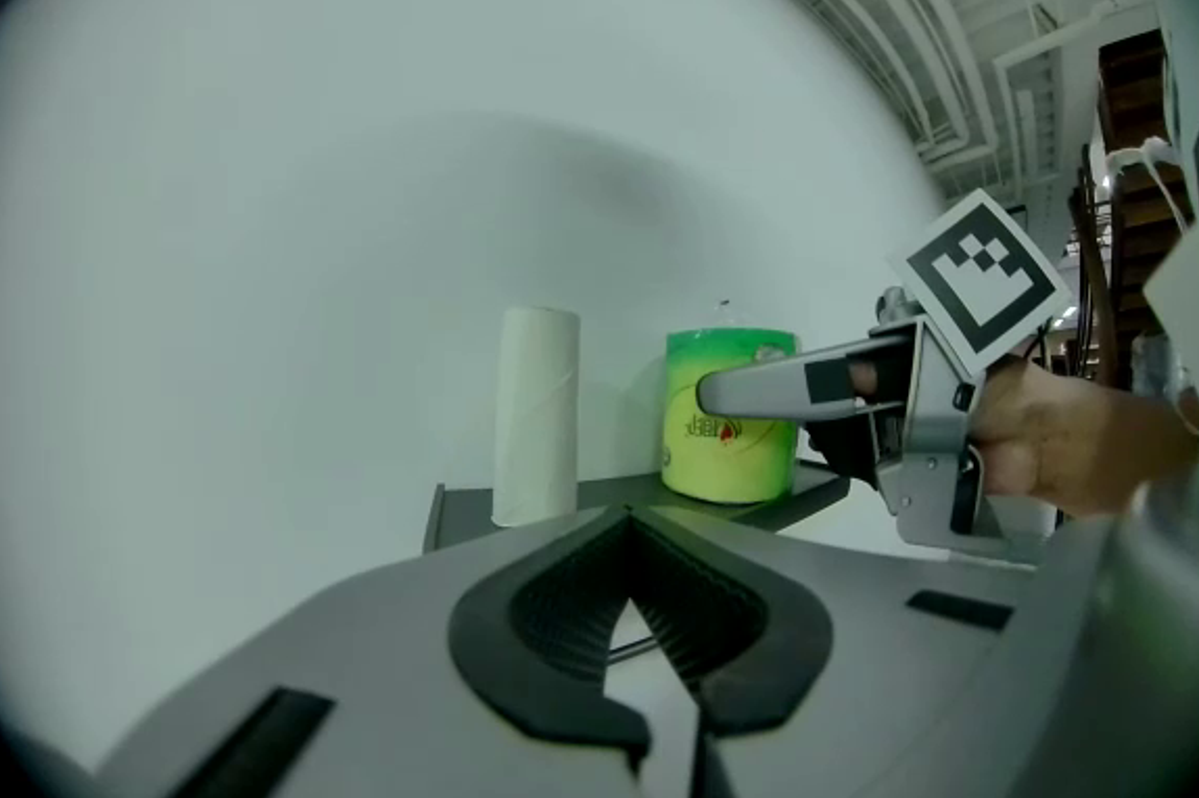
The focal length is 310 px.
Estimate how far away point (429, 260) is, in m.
0.17
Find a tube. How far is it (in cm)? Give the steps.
Location: (537, 414)
Opposite edges: (495, 417), (576, 418)
Span in pixels = sqrt((576 - 495)^2 + (418 - 417)^2) = 81 px
Actual span: about 3.6 cm
Distance = focal length * actual span / span in pixels = 310 * 3.6 / 81 = 13.8 cm
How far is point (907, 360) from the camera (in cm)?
12.8
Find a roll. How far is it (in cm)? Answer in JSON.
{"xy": [723, 450], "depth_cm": 17.1}
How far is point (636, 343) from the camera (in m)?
0.23
